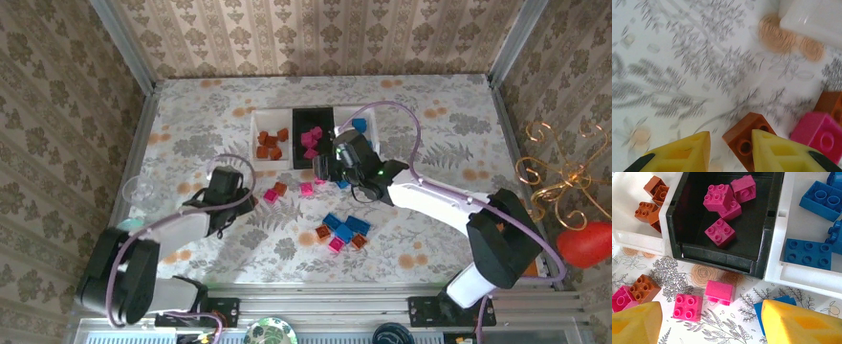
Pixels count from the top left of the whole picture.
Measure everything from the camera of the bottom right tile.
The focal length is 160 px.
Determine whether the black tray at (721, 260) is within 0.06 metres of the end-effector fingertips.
no

